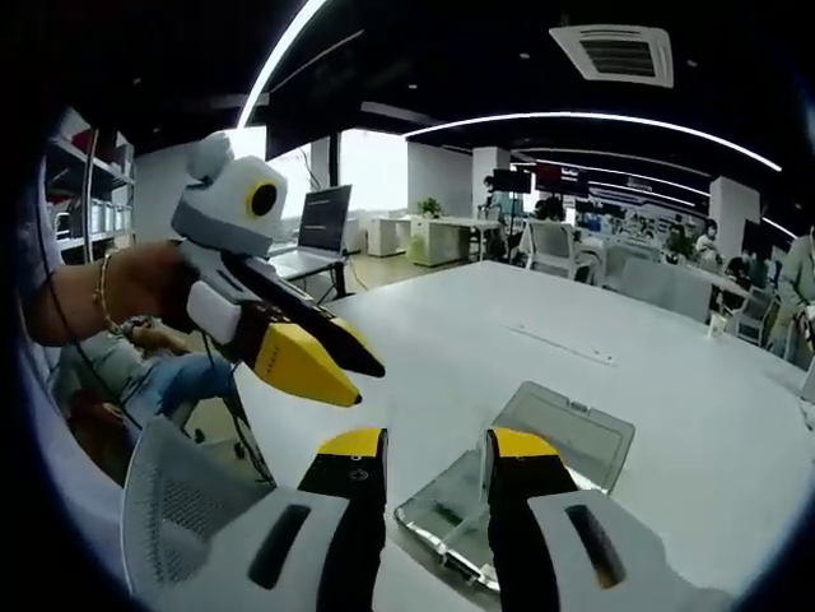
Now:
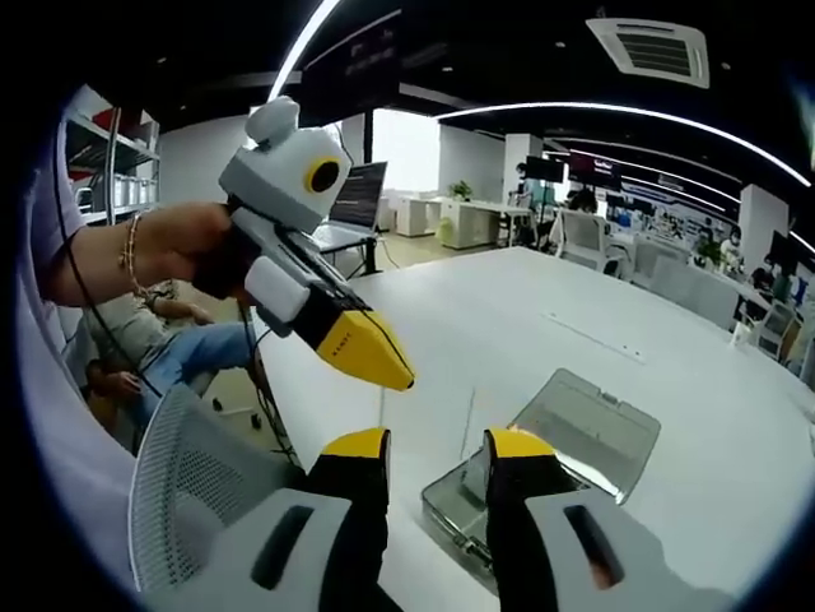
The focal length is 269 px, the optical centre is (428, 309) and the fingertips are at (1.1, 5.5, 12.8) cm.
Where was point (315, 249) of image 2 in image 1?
[274, 274]
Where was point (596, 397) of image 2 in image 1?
[565, 406]
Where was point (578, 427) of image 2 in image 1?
[549, 436]
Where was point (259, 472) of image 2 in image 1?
[240, 498]
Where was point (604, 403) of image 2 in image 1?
[573, 412]
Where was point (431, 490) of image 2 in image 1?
[406, 507]
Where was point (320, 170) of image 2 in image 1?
[257, 194]
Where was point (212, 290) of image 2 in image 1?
[179, 326]
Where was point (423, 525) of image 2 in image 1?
[399, 542]
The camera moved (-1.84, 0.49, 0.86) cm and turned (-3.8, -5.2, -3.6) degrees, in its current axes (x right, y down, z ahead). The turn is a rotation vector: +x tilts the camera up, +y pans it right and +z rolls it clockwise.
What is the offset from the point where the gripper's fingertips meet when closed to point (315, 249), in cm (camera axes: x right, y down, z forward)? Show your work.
Same point in image 1: (274, 274)
Lens distortion: too large to triangulate
Depth ≈ 17.3 cm
Right of the camera ≈ -7.9 cm
Down from the camera ≈ -4.2 cm
From the fingertips = (right, down, depth) − fingertips = (-7.9, -4.2, 17.3) − (1.1, 5.5, 12.8) = (-9.0, -9.7, 4.5) cm
Between the fingers? no
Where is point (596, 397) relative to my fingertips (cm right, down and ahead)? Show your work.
Same point in image 1: (565, 406)
Lens distortion: too large to triangulate
Depth ≈ 26.9 cm
Right of the camera ≈ 20.5 cm
Down from the camera ≈ 10.7 cm
From the fingertips = (right, down, depth) − fingertips = (20.5, 10.7, 26.9) − (1.1, 5.5, 12.8) = (19.4, 5.2, 14.1) cm
Between the fingers? no
